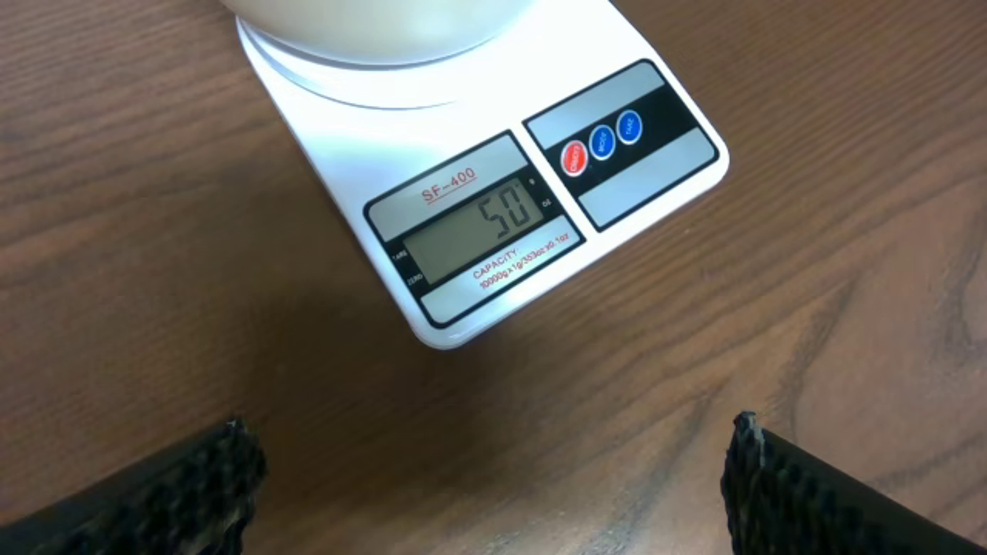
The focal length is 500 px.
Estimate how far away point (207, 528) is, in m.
0.08
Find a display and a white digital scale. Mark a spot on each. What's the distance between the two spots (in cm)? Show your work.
Display: pixel (501, 213), depth ≈ 19.1 cm
White digital scale: pixel (505, 154), depth ≈ 19.7 cm
Offset across the image ≈ 2.4 cm
Depth offset = 19.7 − 19.1 = 0.6 cm
Total distance = √(offset across the image² + depth offset²) = √(2.4² + 0.6²) = 2.5 cm
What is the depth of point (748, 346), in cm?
19.7
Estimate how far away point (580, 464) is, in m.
0.18
